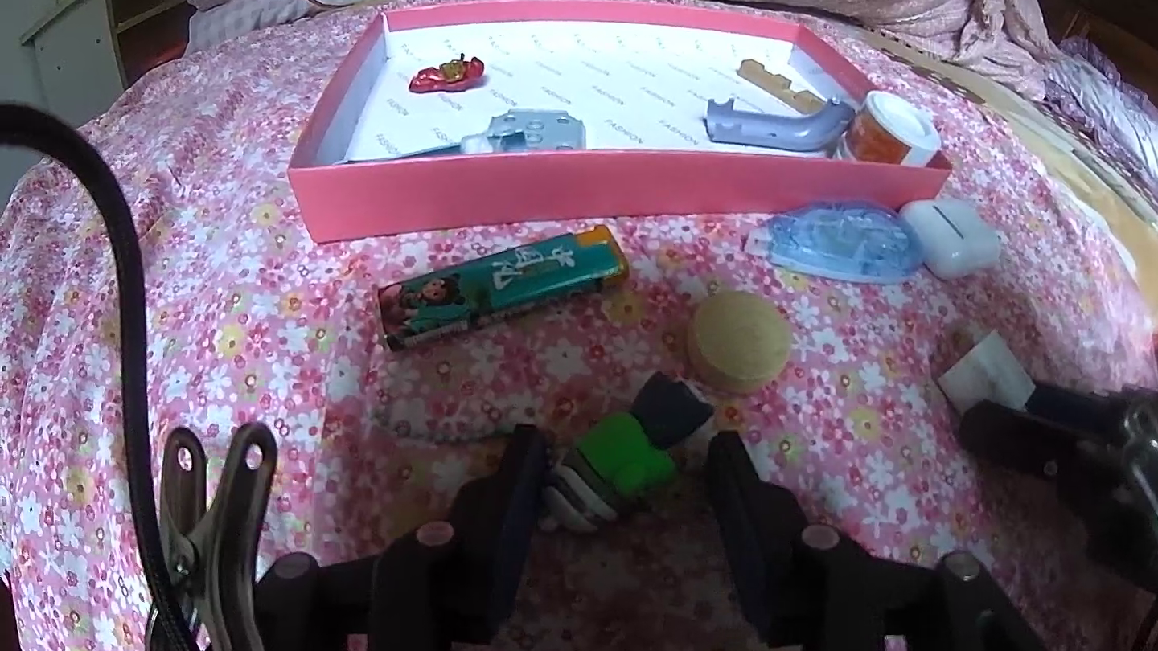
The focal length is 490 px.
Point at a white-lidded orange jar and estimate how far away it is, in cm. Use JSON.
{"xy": [889, 132], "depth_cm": 17.6}
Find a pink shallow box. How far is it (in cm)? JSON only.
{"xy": [618, 183], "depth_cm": 16.3}
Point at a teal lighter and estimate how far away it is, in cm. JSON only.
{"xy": [503, 284], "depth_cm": 14.2}
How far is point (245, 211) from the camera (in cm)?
16.0
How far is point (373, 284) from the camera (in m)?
0.15
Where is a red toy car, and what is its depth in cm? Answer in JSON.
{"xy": [446, 74], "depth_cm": 21.0}
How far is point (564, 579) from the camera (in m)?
0.10
